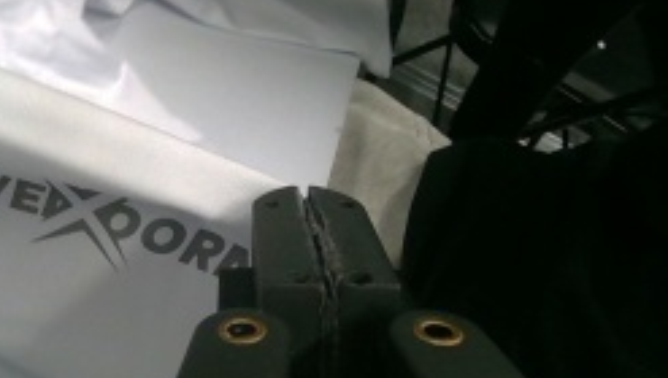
Estimate the distance between the camera and the dark printed logo located at column 104, row 222. Give it in m. Round it.
0.13

Quick one: depth of pixel column 323, row 66? Give it in m. Round it.
0.28

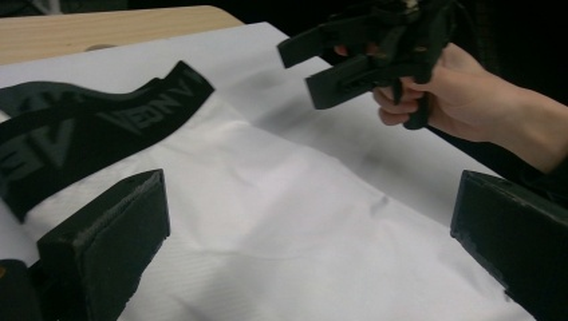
Estimate the distance between the camera and the white cloth located at column 281, row 221. Give it in m. Round it.
0.20

Quick one: depth of the waistband located at column 87, row 133? Give it in m. Round it.
0.14

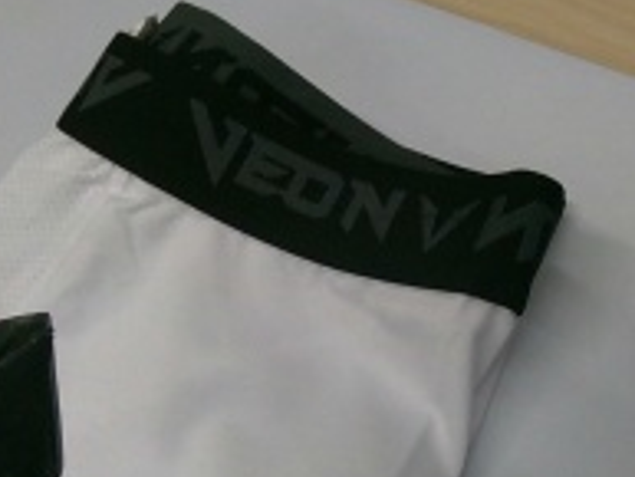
Estimate the distance between the camera and the waistband located at column 327, row 199. Give it in m. Round it.
0.20

Quick one: depth of pixel column 57, row 360? Give it in m. Round it.
0.21

